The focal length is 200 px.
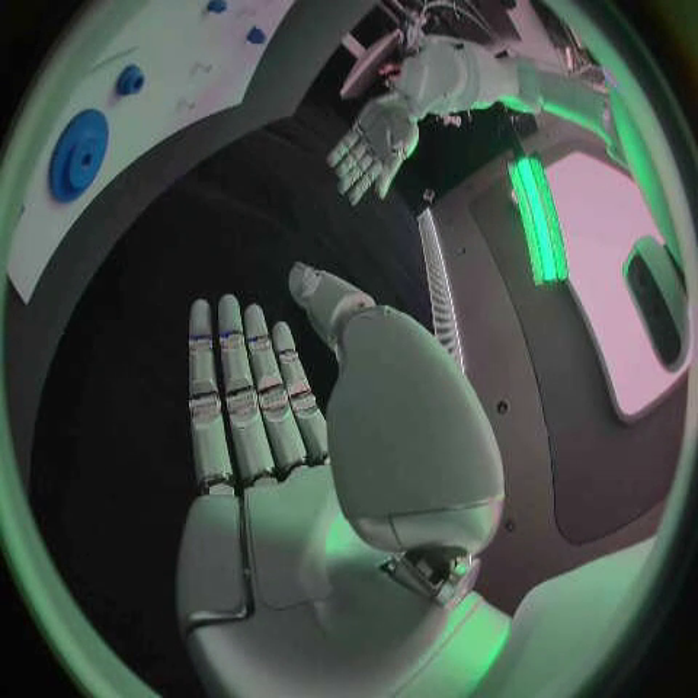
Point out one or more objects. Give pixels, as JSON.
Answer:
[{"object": "board", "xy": [173, 60]}]

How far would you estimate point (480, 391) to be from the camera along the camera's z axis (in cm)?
116.3

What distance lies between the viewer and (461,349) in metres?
1.371
